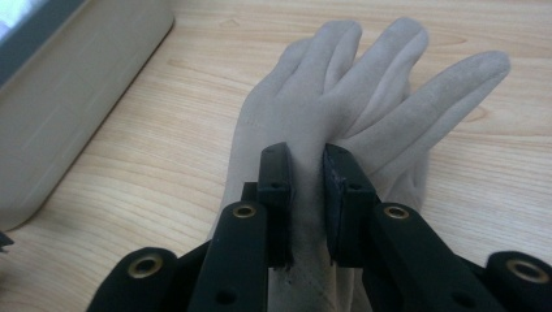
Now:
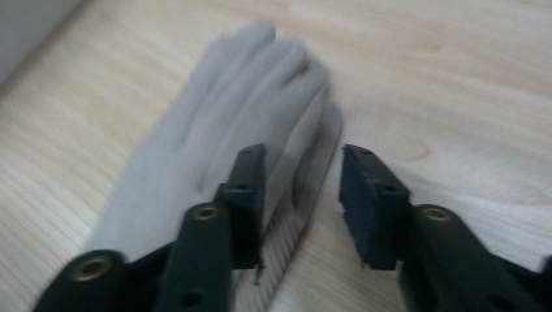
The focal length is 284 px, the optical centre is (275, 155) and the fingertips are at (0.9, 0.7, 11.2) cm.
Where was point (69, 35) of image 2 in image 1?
[143, 82]
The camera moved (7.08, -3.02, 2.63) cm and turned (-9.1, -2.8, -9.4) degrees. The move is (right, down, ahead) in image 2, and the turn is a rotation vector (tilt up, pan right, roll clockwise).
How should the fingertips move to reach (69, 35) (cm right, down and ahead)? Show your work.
Match in image 1: (143, 82)
Lens distortion: small
Without the rotation = (143, 82) rotated by (9.1, 2.8, 9.4) degrees = (170, 13)
Shift in x = 170 - 69 = 101 px
Pixels from centre = 170 - 275 = -105 px
Depth = (focal length * move right - pixels from centre * move ahead) / shift = (284 * 7.08 - (-105) * 2.63) / 101 = (2010.72 - (-276.15)) / 101 = 2286.87 / 101 = 22.6 cm
Right of the camera ~ -16.5 cm
Down from the camera ~ -9.7 cm
Offset = (right, down, depth) - fingertips = (-16.5, -9.7, 22.6) - (0.9, 0.7, 11.2) = (-17.4, -10.4, 11.4) cm
Would closing now pinch that exact spot? no
